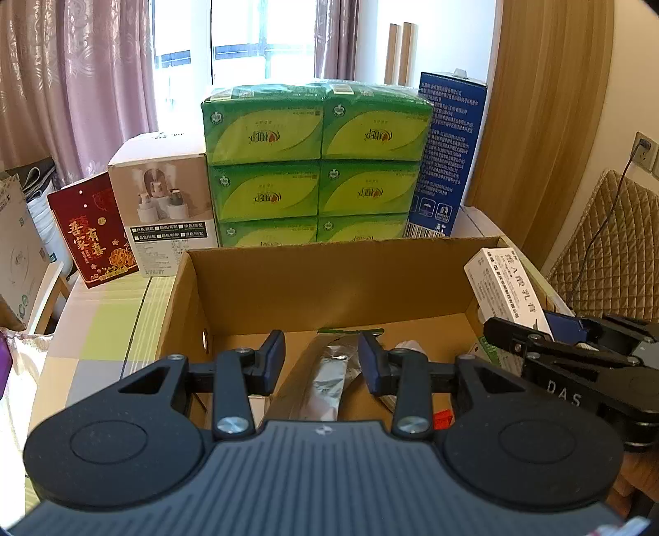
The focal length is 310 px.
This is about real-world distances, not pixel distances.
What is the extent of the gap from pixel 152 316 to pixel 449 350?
0.379 m

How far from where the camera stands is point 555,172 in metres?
0.628

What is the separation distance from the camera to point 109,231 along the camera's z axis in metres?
0.343

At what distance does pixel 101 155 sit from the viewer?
1025mm

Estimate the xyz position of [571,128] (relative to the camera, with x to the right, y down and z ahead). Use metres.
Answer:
(0.647, -0.351, 0.547)

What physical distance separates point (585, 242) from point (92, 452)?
997mm

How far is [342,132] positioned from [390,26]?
0.693 metres

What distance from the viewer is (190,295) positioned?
0.804 ft

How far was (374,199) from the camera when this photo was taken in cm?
39.6

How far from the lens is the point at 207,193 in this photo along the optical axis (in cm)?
34.3

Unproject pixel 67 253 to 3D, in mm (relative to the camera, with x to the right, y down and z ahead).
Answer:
(-1204, -44, 1070)

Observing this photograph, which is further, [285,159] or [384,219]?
[384,219]

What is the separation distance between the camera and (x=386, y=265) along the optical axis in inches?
11.94

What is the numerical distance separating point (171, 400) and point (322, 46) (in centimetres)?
130.2

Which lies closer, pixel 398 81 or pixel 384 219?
pixel 384 219

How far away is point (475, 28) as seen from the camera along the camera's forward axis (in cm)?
43.1

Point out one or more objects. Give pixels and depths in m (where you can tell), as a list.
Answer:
- foil pouch [327,377]
- carton [329,280]: 0.305 m

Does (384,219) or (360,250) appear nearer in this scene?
(360,250)
